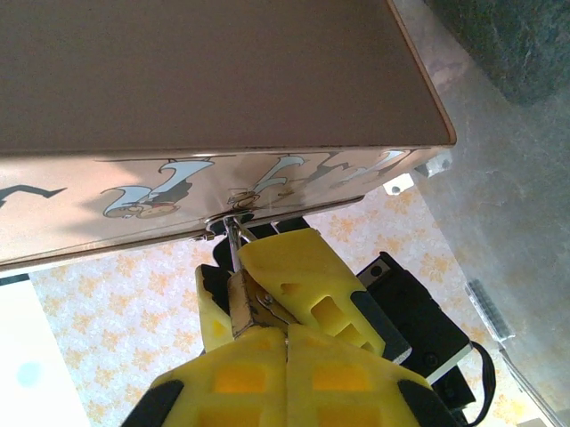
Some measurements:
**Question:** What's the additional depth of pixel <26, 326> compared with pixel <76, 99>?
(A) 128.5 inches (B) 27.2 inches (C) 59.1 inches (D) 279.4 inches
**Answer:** C

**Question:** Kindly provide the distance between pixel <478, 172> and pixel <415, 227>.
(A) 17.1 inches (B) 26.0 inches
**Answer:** A

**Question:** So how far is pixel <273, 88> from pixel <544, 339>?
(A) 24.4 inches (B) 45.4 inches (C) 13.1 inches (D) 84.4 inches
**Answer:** C

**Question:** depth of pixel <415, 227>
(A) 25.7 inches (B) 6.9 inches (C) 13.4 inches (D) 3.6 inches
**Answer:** A

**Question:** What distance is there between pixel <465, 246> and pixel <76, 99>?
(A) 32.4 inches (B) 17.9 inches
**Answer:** B

